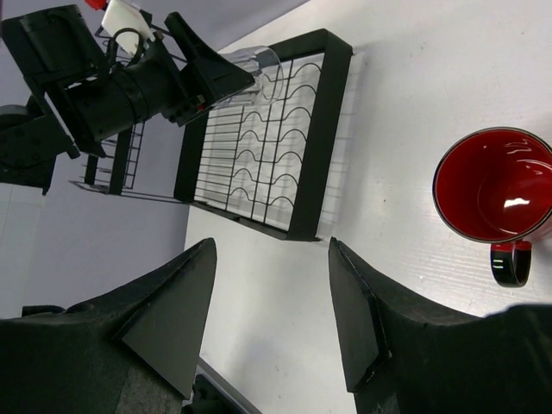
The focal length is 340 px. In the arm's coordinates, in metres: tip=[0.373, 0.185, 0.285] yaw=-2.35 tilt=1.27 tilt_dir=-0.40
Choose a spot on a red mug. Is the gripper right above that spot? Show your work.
Red mug: pixel (496, 185)
Spot straight below the gripper: (498, 263)
Gap right in the picture ≈ 0.010 m
Gap up in the picture ≈ 0.072 m
Picture right, in the arm's axes = (cos(yaw), sin(yaw)) = (cos(-2.35), sin(-2.35)) = (-0.703, -0.711)
Picture up, in the arm's axes = (-sin(yaw), cos(yaw)) = (0.711, -0.703)
Move = gap right * picture right + gap up * picture up = 0.010 * (-0.703, -0.711) + 0.072 * (0.711, -0.703) = (0.044, -0.058) m
New position = tip + move = (0.373, 0.185) + (0.044, -0.058) = (0.417, 0.127) m
Distance to move = sqrt(0.044^2 + (-0.058)^2) = 0.073 m
Lined up (within 0.02 m)? 0.073 >= 0.02, so no
